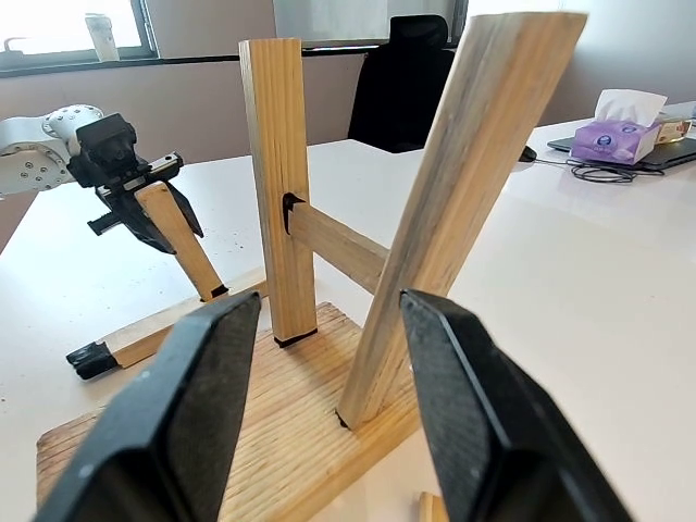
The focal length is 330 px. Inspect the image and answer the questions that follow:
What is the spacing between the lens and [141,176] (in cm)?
29.2

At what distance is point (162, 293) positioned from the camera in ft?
1.23

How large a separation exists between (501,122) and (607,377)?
0.26 metres

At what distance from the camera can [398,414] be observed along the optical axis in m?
0.22

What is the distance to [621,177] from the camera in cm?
61.2

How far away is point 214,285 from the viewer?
0.32 meters

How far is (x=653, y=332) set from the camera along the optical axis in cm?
29.6

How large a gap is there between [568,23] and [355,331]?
231 mm

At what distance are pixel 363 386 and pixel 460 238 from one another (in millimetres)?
98

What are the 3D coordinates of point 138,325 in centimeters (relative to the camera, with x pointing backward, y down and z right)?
(-30.0, 4.2, -18.4)

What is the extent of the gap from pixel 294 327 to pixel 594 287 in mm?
321

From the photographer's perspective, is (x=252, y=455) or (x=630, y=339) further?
(x=630, y=339)

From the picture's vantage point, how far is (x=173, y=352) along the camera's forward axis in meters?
0.07

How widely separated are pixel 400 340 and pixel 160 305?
0.30 m

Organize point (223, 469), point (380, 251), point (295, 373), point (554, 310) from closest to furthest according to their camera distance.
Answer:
point (223, 469), point (380, 251), point (295, 373), point (554, 310)

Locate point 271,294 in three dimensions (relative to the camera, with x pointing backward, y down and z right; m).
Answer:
(-0.259, 0.012, -0.056)

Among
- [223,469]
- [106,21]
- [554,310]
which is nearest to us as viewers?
[223,469]

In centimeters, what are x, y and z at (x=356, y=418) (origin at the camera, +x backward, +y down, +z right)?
(-19.9, 8.4, 0.8)

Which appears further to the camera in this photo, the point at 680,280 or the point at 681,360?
the point at 680,280

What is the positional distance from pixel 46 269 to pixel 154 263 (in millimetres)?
143

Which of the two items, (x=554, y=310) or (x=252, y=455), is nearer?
(x=252, y=455)

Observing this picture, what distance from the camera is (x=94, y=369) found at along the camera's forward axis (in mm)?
272

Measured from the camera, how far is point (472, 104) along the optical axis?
96mm
